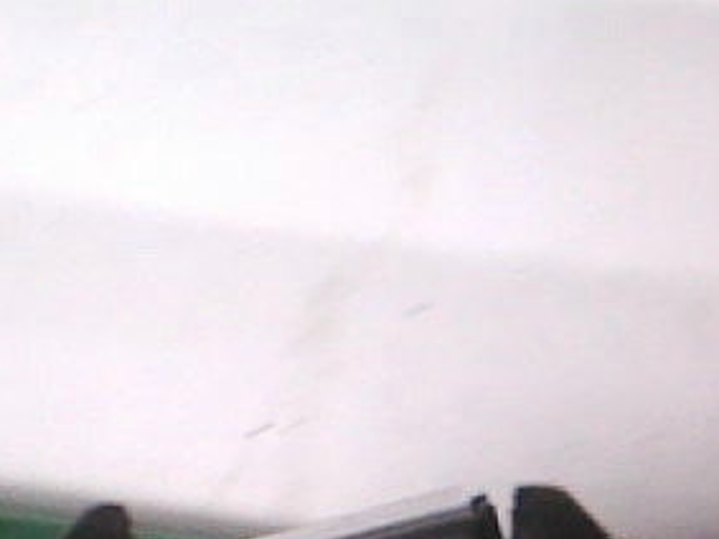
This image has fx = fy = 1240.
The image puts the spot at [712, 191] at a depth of 30.6 cm.
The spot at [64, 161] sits 32.6 cm from the camera.
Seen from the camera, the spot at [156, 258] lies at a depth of 31.8 cm.
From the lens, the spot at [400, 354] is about 30.6 cm away.
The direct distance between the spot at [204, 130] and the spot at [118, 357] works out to 6.3 cm.
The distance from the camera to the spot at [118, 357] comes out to 31.2 cm.
